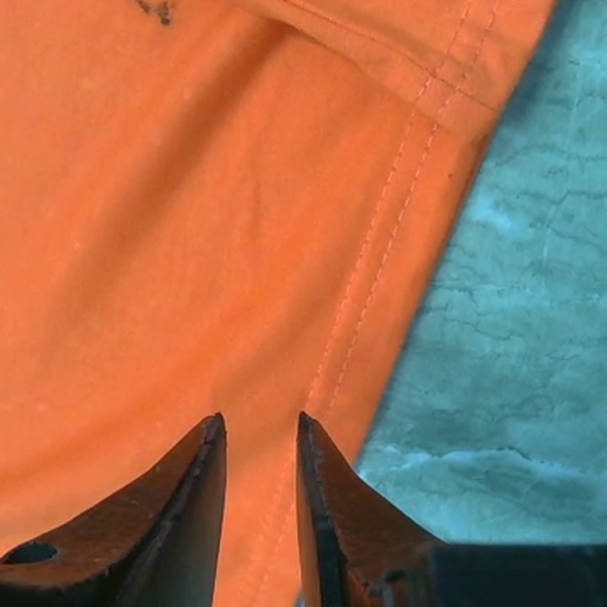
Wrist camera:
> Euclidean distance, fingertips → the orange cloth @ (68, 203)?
about 0.094 m
